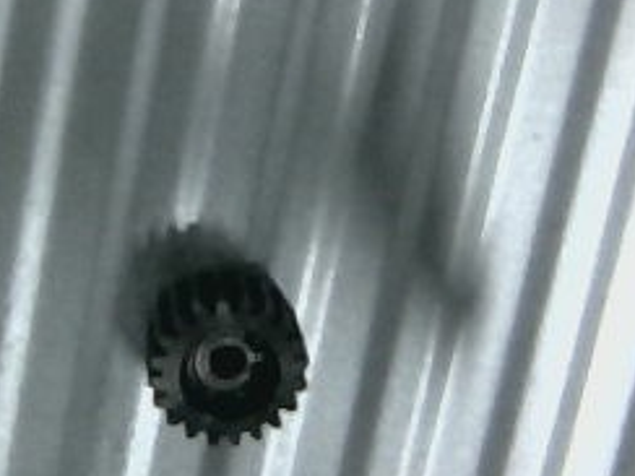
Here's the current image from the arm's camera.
Q1. Camera distance of the small toothed gear?
A1. 0.162 metres.

Q2. Estimate the small toothed gear's real width, not how big it looks in the image.
A2. 0.021 metres.

